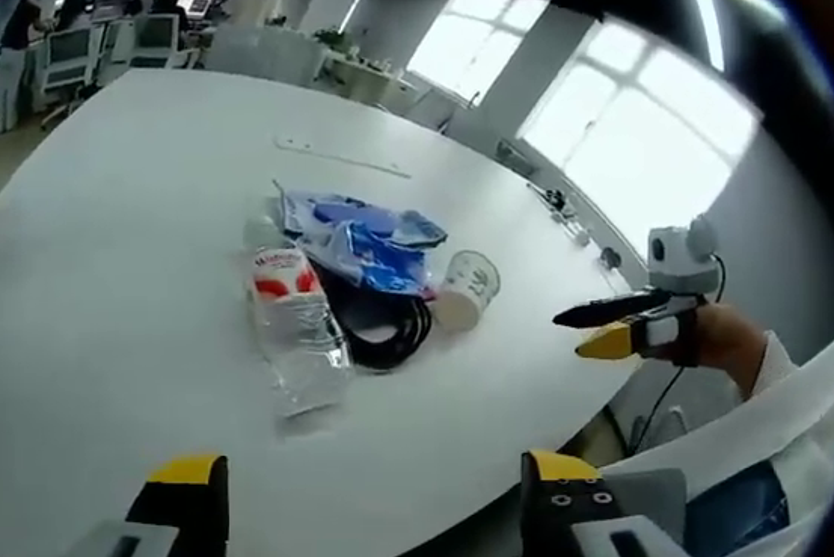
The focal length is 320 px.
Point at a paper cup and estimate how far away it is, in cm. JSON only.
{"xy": [471, 284], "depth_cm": 33.0}
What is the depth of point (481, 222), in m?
0.644
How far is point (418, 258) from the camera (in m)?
0.363
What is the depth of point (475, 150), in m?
1.545
